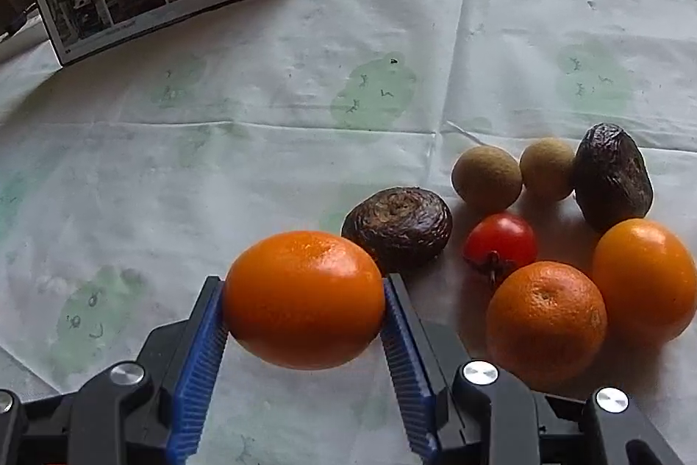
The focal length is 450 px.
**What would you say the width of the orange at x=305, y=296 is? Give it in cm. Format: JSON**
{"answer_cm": 3.9}

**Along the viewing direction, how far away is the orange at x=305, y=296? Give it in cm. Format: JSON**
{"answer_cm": 10.1}

